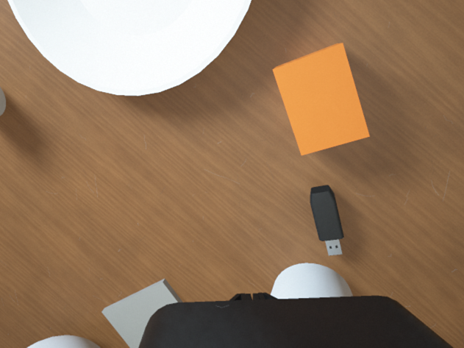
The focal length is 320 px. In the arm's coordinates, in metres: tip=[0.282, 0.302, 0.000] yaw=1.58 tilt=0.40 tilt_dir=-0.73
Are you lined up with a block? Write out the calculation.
Block: pixel (321, 99)
Where the gripper would land: (267, 220)
Error right in the image ≈ 0.027 m
Error up in the image ≈ 0.085 m
Image right, in the arm's axes = (cos(yaw), sin(yaw)) = (cos(1.58), sin(1.58)) = (-0.009, 1.000)
Image up, in the arm's axes = (-sin(yaw), cos(yaw)) = (-1.000, -0.009)
Move = error right × image right + error up × image up = 0.027 × (-0.009, 1.000) + 0.085 × (-1.000, -0.009) = (-0.085, 0.026) m
Target = tip + move = (0.282, 0.302) + (-0.085, 0.026) = (0.197, 0.328) m
Length of the move = √((-0.085)² + 0.026²) = 0.089 m
Lined up (within 0.02 m)? 0.089 ≥ 0.02, so no
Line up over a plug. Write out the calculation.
Plug: pixel (326, 218)
Where the gripper would land: (267, 220)
Error right in the image ≈ 0.035 m
Error up in the image ≈ 0.014 m
Image right, in the arm's axes = (cos(yaw), sin(yaw)) = (cos(1.58), sin(1.58)) = (-0.009, 1.000)
Image up, in the arm's axes = (-sin(yaw), cos(yaw)) = (-1.000, -0.009)
Move = error right × image right + error up × image up = 0.035 × (-0.009, 1.000) + 0.014 × (-1.000, -0.009) = (-0.014, 0.035) m
Target = tip + move = (0.282, 0.302) + (-0.014, 0.035) = (0.268, 0.337) m
Length of the move = √((-0.014)² + 0.035²) = 0.038 m
Lined up before the move (within 0.02 m)? 0.038 ≥ 0.02, so no
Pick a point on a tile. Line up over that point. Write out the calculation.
Tile: pixel (139, 310)
Where the gripper would land: (267, 220)
Error right in the image ≈ -0.099 m
Error up in the image ≈ -0.091 m
Image right, in the arm's axes = (cos(yaw), sin(yaw)) = (cos(1.58), sin(1.58)) = (-0.009, 1.000)
Image up, in the arm's axes = (-sin(yaw), cos(yaw)) = (-1.000, -0.009)
Move = error right × image right + error up × image up = -0.099 × (-0.009, 1.000) + (-0.091) × (-1.000, -0.009) = (0.092, -0.098) m
Target = tip + move = (0.282, 0.302) + (0.092, -0.098) = (0.374, 0.204) m
Length of the move = √(0.092² + (-0.098)²) = 0.134 m
Lined up before the move (within 0.02 m)? 0.134 ≥ 0.02, so no
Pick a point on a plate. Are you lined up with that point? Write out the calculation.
Plate: pixel (129, 11)
Where the gripper would land: (267, 220)
Error right in the image ≈ -0.084 m
Error up in the image ≈ 0.131 m
Image right, in the arm's axes = (cos(yaw), sin(yaw)) = (cos(1.58), sin(1.58)) = (-0.009, 1.000)
Image up, in the arm's axes = (-sin(yaw), cos(yaw)) = (-1.000, -0.009)
Move = error right × image right + error up × image up = -0.084 × (-0.009, 1.000) + 0.131 × (-1.000, -0.009) = (-0.130, -0.085) m
Target = tip + move = (0.282, 0.302) + (-0.130, -0.085) = (0.152, 0.217) m
Length of the move = √((-0.130)² + (-0.085)²) = 0.155 m
Lined up (within 0.02 m)? 0.155 ≥ 0.02, so no
